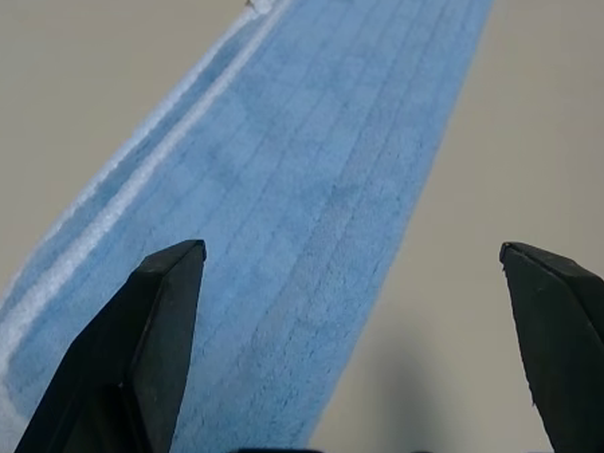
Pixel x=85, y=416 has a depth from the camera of 7.4 cm.
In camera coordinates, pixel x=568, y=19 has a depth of 32.8 cm.
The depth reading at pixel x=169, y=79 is 27.4 cm.
